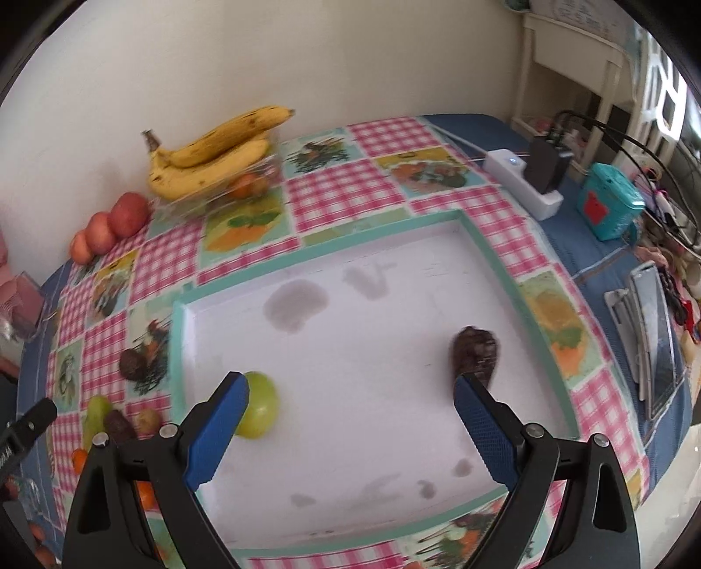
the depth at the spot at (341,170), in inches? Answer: About 12.8 in
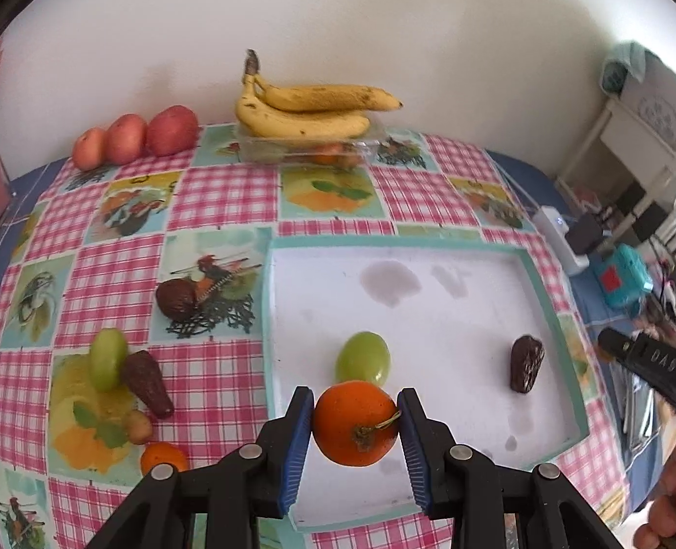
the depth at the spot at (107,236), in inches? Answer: About 10.4 in
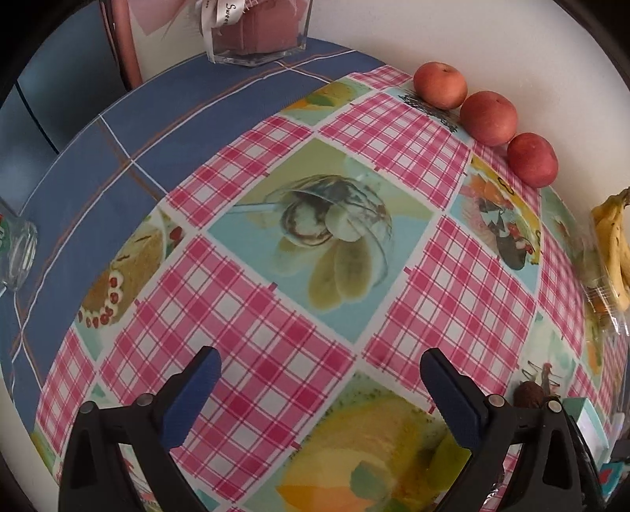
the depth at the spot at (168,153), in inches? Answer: About 6.2 in
